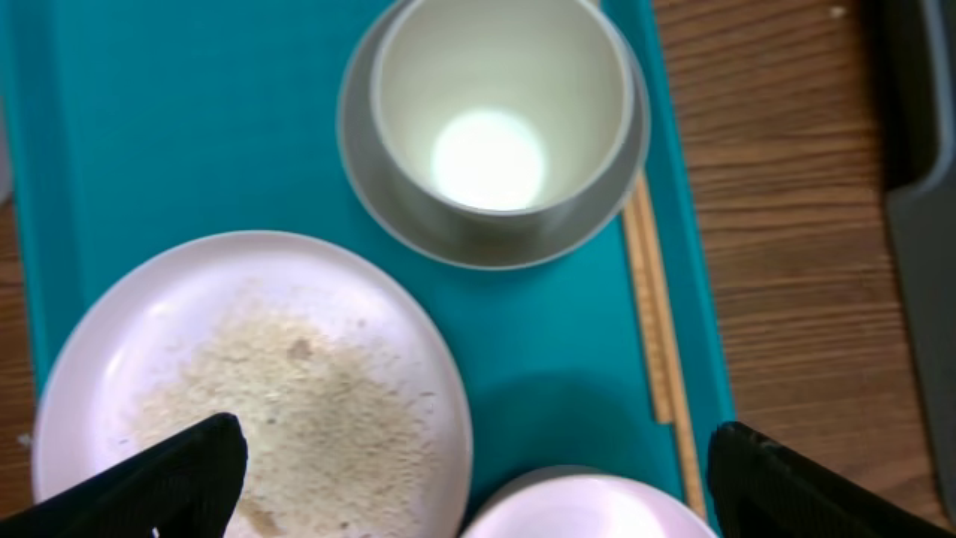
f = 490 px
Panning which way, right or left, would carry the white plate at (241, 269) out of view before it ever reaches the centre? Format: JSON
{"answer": "right"}

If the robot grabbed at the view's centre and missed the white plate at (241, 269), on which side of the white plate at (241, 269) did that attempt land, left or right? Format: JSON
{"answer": "right"}

